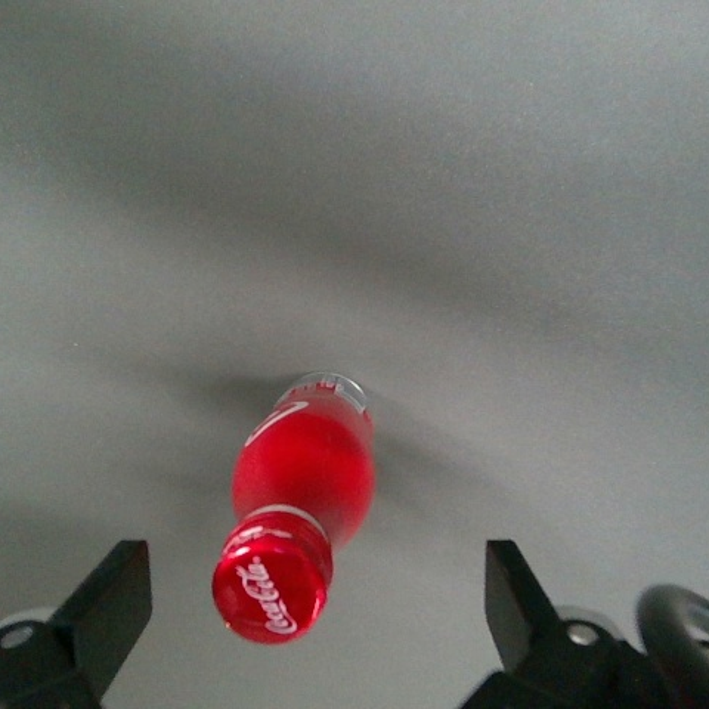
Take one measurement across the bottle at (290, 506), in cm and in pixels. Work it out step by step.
Actual size ~ 4.3 cm
Opposite edges: (232, 495), (362, 521)
Size in the image = sqrt((362 - 232)**2 + (521 - 495)**2) = 133 px
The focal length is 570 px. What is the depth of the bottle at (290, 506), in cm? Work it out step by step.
Distance from the camera = focal length * actual size / size in the image = 570 * 4.3 / 133 = 18.4 cm
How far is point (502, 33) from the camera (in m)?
0.289
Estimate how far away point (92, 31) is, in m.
0.289
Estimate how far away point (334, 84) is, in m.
0.291
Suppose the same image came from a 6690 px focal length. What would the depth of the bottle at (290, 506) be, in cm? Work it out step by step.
Distance from the camera = focal length * actual size / size in the image = 6690 * 4.3 / 133 = 216.3 cm
